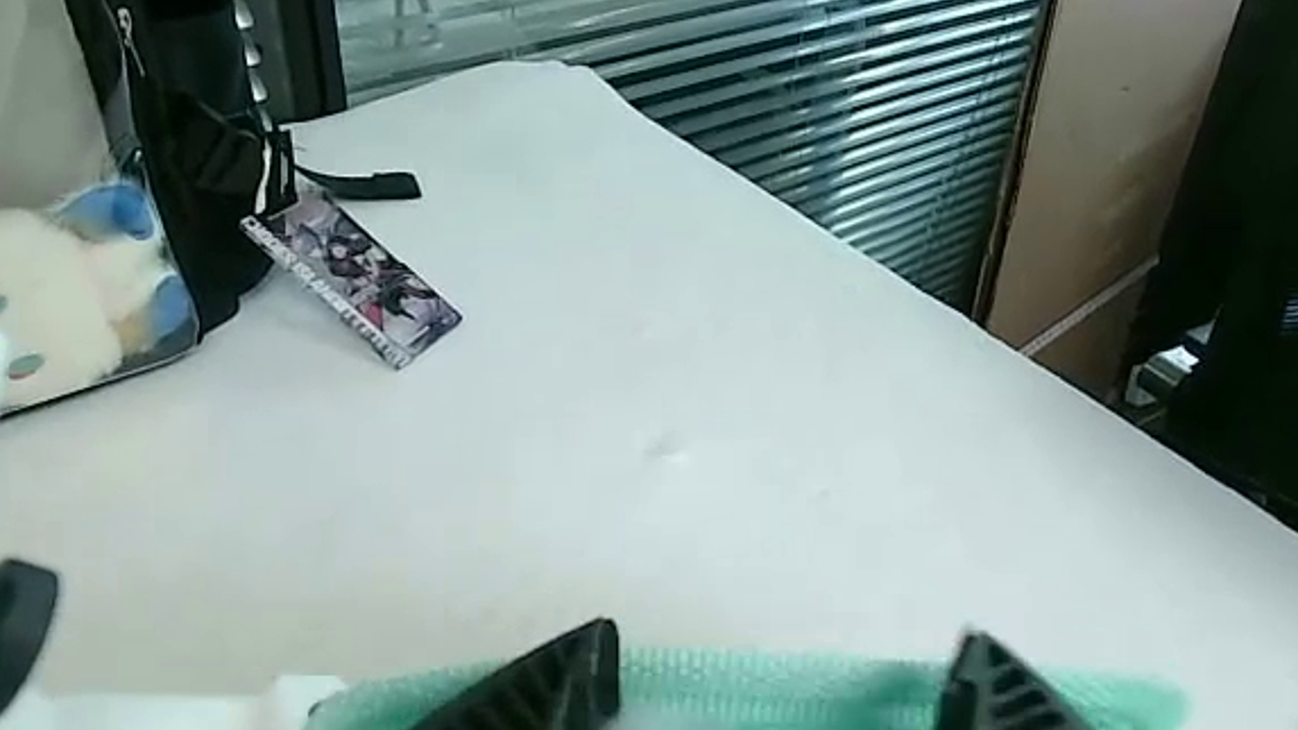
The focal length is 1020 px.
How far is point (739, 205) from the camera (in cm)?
64.8
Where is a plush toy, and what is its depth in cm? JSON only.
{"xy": [80, 286], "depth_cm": 41.7}
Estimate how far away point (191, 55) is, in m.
0.437
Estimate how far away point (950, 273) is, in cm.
139.4
